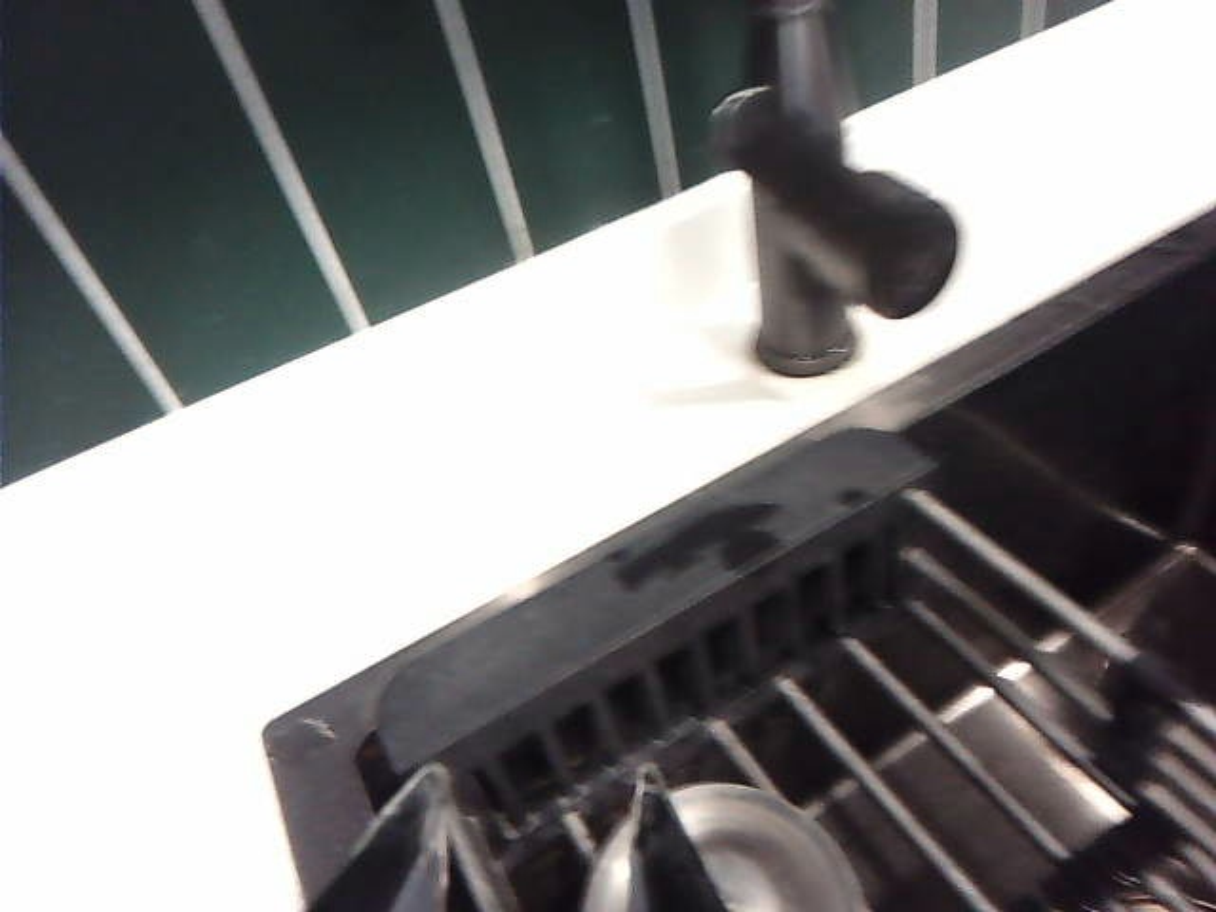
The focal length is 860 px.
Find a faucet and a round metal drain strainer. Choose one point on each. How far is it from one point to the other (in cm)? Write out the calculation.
Faucet: at (806, 209), depth ≈ 28.2 cm
Round metal drain strainer: at (740, 855), depth ≈ 27.6 cm
Offset in the image plane ≈ 20.9 cm
Depth offset = 28.2 - 27.6 = 0.6 cm
Distance = sqrt(offset in the image plane^2 + depth offset^2) = sqrt(20.9^2 + 0.6^2) = 20.9 cm
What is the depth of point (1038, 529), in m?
0.42
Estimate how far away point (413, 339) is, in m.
0.36
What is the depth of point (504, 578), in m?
0.32
